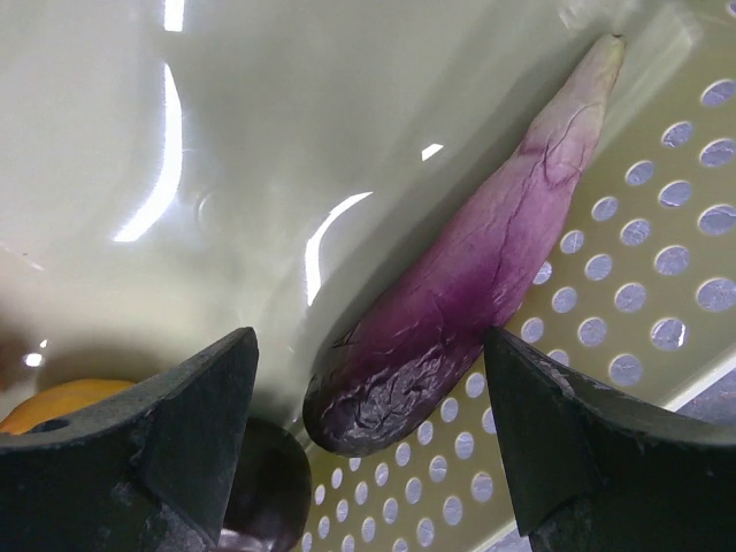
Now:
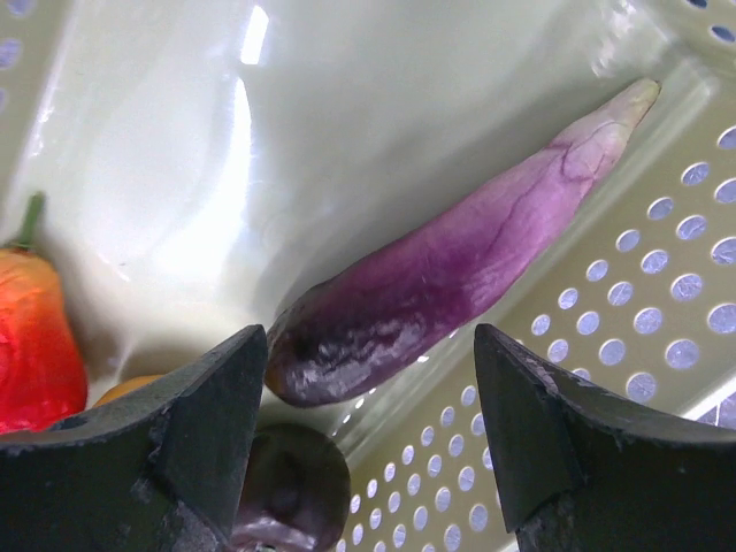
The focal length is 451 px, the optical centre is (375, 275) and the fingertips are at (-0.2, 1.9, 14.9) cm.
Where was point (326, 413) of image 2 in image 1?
[284, 403]
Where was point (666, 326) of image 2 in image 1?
[651, 305]
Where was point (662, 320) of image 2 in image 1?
[648, 298]
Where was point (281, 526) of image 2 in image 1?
[235, 534]
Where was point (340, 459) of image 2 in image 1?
[299, 451]
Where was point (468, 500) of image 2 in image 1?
[441, 492]
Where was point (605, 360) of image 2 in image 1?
[585, 341]
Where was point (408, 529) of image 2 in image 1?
[378, 522]
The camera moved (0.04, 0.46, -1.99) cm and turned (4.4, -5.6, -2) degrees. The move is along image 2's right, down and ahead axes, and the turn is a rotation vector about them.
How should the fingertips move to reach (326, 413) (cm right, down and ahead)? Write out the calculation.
Same point in image 1: (284, 403)
Lens distortion: small
With the camera's turn undone = (284, 403) rotated by (-4.4, 5.6, 2) degrees = (322, 436)
Parallax in y = 436 - 413 = 23 px
Pixels from centre = 436 - 275 = 161 px
Depth = (focal length × move down - pixels from centre × move ahead) / parallax = (451 × 0.46 - 161 × (-1.99)) / 23 = (207.46 - (-320.39)) / 23 = 527.85 / 23 = 22.9 cm
Right of the camera = (x - centre x) × depth / focal length = (326 - 375) × 22.9 / 451 = -2.5 cm
Down from the camera = (y - centre y) × depth / focal length = (413 - 275) × 22.9 / 451 = 7.0 cm
Offset = (right, down, depth) - fingertips = (-2.5, 7.0, 22.9) - (-0.2, 1.9, 14.9) = (-2.3, 5.1, 8.0) cm
Between the fingers? no
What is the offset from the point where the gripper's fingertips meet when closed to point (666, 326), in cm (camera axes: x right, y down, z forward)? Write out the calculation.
Same point in image 1: (651, 305)
Lens distortion: small
With the camera's turn undone = (651, 305) rotated by (-4.4, 5.6, 2) degrees = (717, 355)
Parallax in x = 717 - 666 = 51 px
Pixels from centre = 717 - 375 = 342 px
Depth = (focal length × move right - pixels from centre × move ahead) / parallax = (451 × 0.04 - 342 × (-1.99)) / 51 = (18.04 - (-680.58)) / 51 = 698.62 / 51 = 13.7 cm
Right of the camera ≈ 9.0 cm
Down from the camera ≈ 1.6 cm
Offset = (right, down, depth) - fingertips = (9.0, 1.6, 13.7) - (-0.2, 1.9, 14.9) = (9.2, -0.3, -1.2) cm
Between the fingers? no
